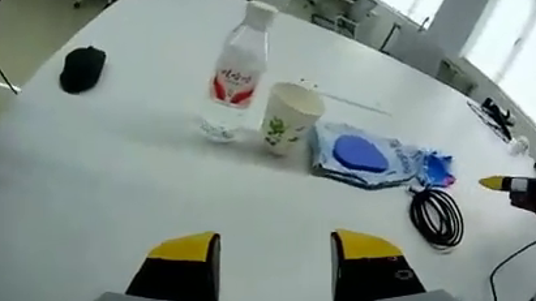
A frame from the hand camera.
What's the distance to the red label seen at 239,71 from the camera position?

Approximately 11.3 inches

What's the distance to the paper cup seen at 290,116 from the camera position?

Approximately 13.0 inches

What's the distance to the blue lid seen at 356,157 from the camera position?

Approximately 16.5 inches

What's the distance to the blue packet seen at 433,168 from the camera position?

Approximately 19.2 inches

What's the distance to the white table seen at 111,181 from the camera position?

Approximately 9.3 inches

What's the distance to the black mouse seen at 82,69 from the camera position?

Approximately 11.9 inches

